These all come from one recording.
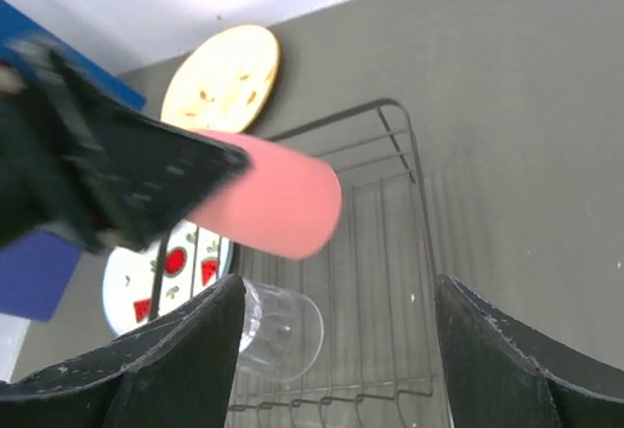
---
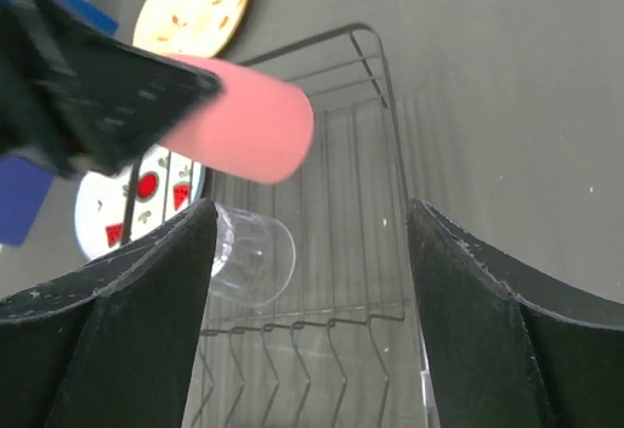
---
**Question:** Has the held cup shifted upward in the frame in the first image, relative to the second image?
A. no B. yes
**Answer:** A

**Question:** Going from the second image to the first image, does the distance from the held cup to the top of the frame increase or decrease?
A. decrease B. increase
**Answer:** B

